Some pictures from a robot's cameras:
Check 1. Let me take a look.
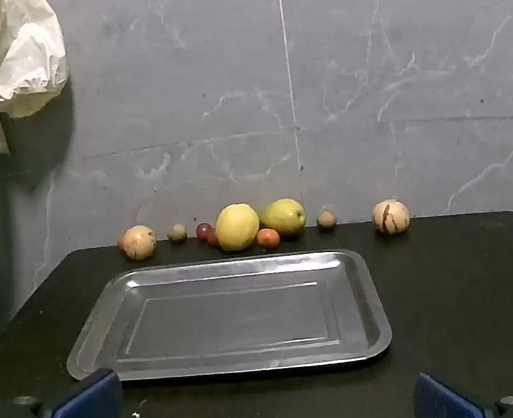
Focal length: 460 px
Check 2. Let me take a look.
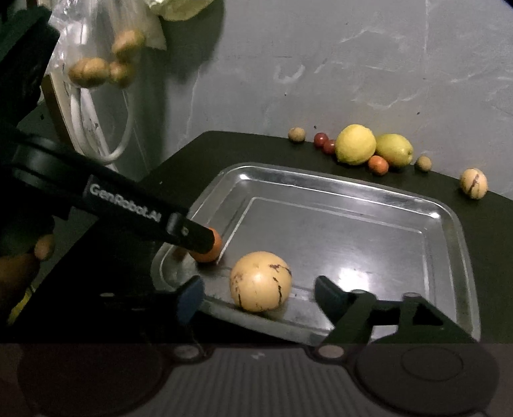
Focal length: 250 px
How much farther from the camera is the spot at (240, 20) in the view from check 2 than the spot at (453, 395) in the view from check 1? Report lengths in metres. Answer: 0.203 metres
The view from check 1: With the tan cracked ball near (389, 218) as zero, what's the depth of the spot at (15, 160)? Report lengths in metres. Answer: ~0.086 metres
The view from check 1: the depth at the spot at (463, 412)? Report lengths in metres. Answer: ~0.093 metres
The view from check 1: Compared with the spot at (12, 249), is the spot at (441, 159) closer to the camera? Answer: Yes
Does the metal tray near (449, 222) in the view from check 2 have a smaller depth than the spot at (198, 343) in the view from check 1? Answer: Yes
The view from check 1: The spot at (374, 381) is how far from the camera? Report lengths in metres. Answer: ~0.316 metres
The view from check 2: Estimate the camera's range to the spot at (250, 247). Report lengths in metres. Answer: ~0.241 metres
